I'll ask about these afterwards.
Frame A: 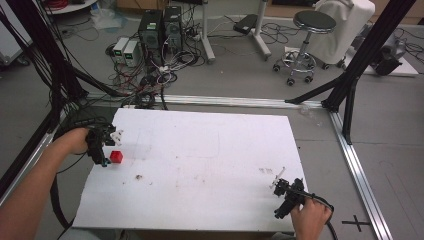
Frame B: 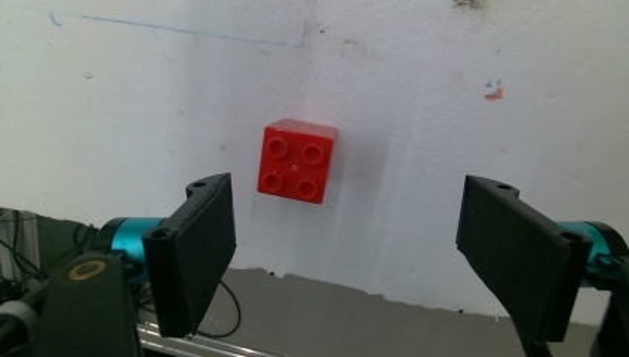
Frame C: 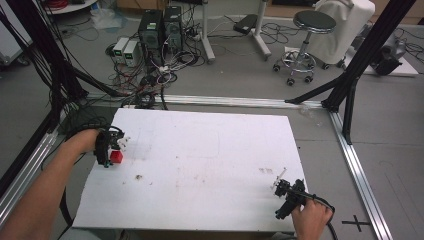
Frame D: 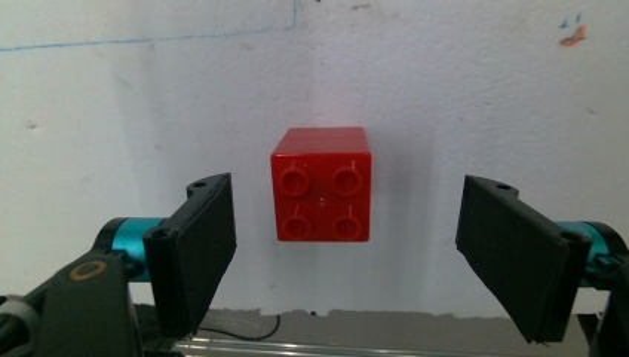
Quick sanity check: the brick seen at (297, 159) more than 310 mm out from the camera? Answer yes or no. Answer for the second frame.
No

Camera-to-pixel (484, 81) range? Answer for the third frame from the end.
165 mm

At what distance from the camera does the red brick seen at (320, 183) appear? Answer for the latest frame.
102 mm

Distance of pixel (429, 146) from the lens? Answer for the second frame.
176 mm

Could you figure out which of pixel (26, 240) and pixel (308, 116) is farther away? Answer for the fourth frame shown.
Pixel (26, 240)

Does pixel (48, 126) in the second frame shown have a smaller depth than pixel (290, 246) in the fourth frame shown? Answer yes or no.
No

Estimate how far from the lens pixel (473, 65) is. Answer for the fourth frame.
124 mm

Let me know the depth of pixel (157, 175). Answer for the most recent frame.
149 mm

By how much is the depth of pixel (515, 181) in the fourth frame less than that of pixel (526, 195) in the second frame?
39 mm

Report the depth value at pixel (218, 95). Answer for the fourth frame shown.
134 mm

